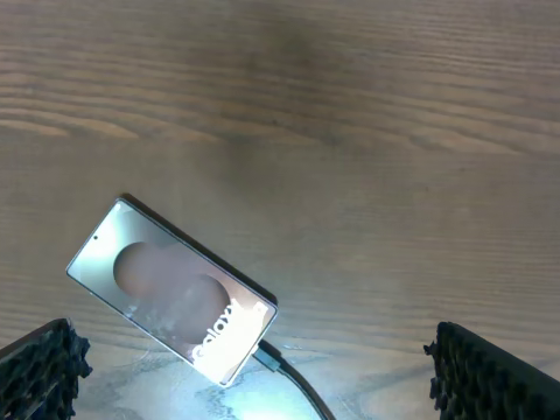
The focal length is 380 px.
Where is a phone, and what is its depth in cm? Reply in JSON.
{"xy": [173, 287], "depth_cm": 30.9}
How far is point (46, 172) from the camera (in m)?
0.325
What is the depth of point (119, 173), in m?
0.327
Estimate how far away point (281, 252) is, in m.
0.325
